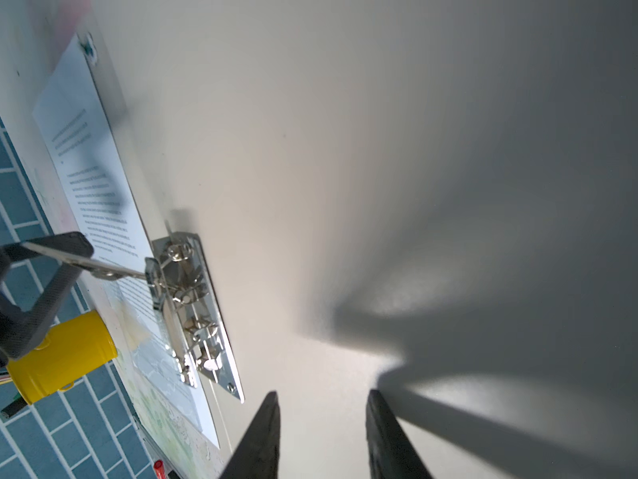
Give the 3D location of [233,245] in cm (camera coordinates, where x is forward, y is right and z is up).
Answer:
(11.9, -3.8, -0.3)

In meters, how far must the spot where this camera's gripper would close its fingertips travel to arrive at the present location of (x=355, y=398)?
0.017

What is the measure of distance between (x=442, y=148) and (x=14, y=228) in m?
0.735

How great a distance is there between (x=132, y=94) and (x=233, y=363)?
0.468 ft

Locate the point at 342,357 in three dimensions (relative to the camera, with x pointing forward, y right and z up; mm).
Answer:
(97, 9, -41)

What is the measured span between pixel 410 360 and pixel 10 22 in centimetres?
37.6

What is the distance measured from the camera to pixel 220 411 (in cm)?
20.3

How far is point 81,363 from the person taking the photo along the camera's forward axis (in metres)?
0.432

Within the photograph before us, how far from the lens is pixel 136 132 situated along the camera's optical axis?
0.465 feet

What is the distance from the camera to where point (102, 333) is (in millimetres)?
452

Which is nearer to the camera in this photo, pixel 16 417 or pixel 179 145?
pixel 179 145

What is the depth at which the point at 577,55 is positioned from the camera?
0.044 meters

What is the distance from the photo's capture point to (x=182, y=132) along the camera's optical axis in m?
0.116

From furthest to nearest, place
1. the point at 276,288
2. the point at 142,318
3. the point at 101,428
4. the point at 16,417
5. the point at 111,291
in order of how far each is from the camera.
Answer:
the point at 101,428 > the point at 16,417 > the point at 111,291 > the point at 142,318 > the point at 276,288

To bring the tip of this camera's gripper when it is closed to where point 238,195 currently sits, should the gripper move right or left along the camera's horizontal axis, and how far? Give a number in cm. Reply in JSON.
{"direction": "left", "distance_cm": 3.1}

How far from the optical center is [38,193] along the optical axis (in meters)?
0.458

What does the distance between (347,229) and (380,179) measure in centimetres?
1.7

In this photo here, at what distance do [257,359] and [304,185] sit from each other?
0.317 feet

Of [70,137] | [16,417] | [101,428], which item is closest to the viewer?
[70,137]

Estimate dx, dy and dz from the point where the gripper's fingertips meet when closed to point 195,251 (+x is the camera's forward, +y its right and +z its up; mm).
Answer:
(49, -64, 48)

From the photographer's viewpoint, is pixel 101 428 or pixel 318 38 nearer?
pixel 318 38

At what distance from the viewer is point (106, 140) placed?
0.173 meters

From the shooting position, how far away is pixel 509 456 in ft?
0.228

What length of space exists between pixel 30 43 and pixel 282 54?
27.0 centimetres

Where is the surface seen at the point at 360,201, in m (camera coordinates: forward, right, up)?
(0.073, 0.011, 0.009)

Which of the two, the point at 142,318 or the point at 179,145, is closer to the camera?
the point at 179,145

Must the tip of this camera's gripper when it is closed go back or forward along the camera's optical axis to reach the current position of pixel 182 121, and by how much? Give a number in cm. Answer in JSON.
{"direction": "forward", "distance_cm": 2.2}
